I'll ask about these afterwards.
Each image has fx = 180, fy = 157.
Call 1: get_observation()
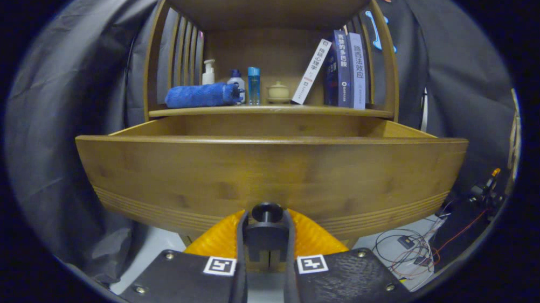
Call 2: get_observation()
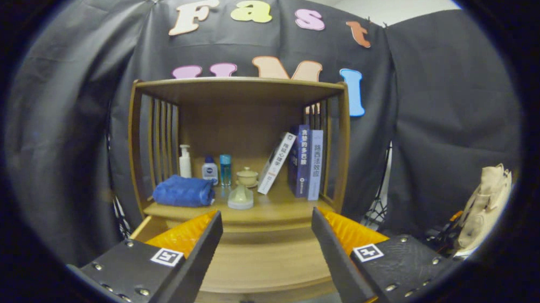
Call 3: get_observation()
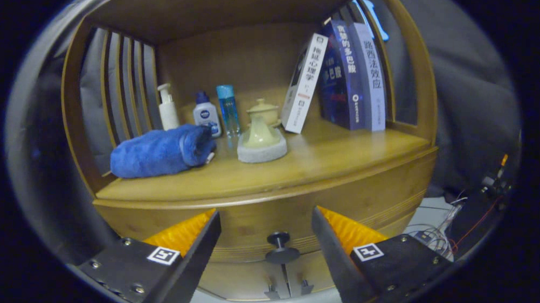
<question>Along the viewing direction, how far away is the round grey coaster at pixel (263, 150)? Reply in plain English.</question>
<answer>The camera is 23.2 cm from the round grey coaster at pixel (263, 150).</answer>
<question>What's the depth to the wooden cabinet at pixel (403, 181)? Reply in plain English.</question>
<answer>It's roughly 18.3 cm from the lens.</answer>
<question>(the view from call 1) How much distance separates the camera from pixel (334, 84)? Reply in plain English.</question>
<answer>Its depth is about 44.1 cm.</answer>
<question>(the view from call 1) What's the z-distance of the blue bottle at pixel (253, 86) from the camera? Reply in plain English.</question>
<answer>About 52.7 cm.</answer>
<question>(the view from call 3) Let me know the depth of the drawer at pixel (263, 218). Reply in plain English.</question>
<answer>The depth is 17.0 cm.</answer>
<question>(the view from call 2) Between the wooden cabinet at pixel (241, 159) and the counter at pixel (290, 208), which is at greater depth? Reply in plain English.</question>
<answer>It's the wooden cabinet.</answer>
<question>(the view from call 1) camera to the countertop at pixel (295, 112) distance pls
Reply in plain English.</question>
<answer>Around 30.4 cm.</answer>
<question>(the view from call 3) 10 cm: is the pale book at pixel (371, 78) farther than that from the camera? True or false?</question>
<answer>true</answer>
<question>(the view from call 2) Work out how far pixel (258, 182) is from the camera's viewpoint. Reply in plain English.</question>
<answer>Somewhere near 64.2 cm.</answer>
